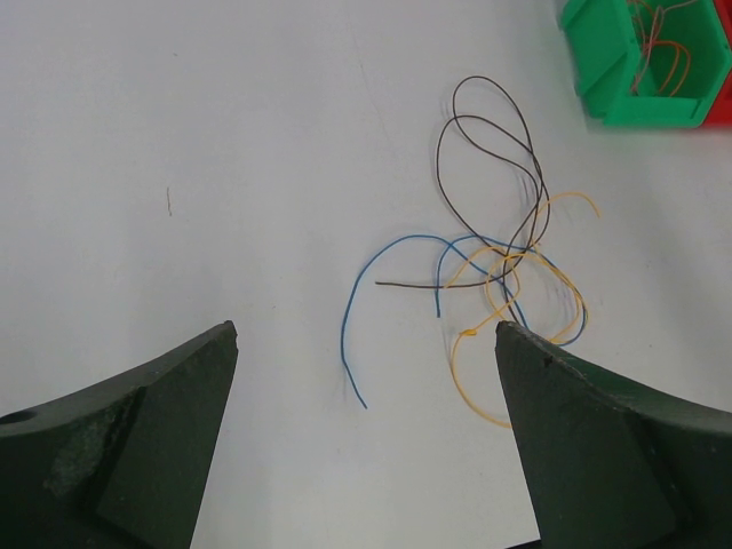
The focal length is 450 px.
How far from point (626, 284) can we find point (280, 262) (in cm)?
33.4

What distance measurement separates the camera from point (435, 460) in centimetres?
35.9

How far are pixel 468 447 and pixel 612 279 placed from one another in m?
0.221

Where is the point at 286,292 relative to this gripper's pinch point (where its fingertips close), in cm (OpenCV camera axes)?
(-6.7, -0.6, 22.0)

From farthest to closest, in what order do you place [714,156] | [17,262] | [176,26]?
[714,156] → [176,26] → [17,262]

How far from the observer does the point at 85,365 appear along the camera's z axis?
1.070ft

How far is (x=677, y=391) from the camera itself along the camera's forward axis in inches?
16.50

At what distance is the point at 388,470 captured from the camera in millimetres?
350

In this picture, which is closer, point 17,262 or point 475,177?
point 17,262

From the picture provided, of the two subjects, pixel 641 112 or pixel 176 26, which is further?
pixel 641 112

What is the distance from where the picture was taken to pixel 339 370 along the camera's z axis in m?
0.362

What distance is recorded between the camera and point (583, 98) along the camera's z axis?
1.599 feet

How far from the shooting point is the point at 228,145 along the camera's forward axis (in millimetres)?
392

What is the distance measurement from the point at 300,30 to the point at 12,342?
367mm

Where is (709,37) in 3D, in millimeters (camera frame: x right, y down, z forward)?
(349, -248, 456)

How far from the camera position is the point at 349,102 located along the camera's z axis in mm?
428

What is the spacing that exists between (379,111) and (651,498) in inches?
16.30

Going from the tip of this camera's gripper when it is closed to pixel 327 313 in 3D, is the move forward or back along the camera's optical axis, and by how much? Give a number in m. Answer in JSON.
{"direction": "forward", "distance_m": 0.222}

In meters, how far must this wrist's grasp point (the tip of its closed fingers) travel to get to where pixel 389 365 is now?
0.229

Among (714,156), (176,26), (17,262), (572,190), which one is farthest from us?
(714,156)

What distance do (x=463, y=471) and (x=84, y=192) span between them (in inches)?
15.01

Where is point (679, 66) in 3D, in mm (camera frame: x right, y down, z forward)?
(344, -234, 491)

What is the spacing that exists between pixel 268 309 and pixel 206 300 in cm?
4.9

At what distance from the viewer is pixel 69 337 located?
1.078ft

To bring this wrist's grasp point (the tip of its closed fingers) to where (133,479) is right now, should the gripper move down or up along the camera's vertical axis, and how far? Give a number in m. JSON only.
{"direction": "down", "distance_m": 0.021}

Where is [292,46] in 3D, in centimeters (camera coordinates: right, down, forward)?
(-7.6, -22.5, 43.1)

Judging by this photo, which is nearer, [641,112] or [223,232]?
[223,232]
